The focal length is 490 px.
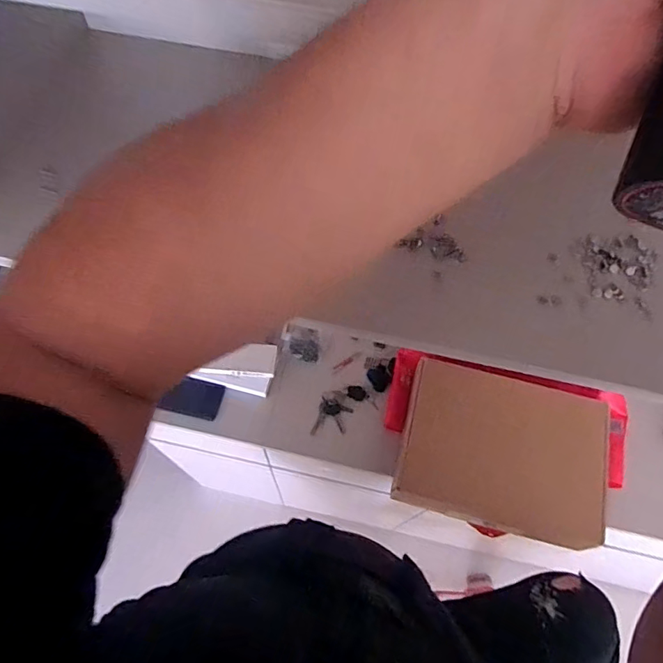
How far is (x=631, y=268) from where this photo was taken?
1.574 ft

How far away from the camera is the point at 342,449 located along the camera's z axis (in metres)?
0.99

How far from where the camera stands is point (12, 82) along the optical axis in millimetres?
522

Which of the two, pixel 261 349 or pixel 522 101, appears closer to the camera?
pixel 522 101

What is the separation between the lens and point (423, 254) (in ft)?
1.57

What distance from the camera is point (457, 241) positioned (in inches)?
19.19

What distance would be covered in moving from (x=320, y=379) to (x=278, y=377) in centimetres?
8.6

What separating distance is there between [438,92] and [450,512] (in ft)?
2.72

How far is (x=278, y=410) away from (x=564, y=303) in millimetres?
651

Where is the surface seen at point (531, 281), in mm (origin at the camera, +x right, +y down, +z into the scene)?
(193, -48, 475)

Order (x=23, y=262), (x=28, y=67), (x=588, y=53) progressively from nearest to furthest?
(x=588, y=53) < (x=23, y=262) < (x=28, y=67)

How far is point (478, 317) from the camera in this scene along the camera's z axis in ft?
1.52

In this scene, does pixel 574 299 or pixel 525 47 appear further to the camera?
pixel 574 299

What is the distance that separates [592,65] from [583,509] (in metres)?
0.83

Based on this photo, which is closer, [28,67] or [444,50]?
[444,50]

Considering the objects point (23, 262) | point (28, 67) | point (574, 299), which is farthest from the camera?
point (28, 67)

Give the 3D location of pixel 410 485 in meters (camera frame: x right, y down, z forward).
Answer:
(0.139, 0.270, 0.862)

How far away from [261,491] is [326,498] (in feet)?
0.68

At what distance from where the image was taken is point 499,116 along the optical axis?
0.16 metres

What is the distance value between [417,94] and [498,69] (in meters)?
0.03

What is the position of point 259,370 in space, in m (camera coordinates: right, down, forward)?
(-0.146, 0.078, 0.997)

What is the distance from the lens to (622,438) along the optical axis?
940 millimetres

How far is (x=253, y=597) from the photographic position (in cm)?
38.3
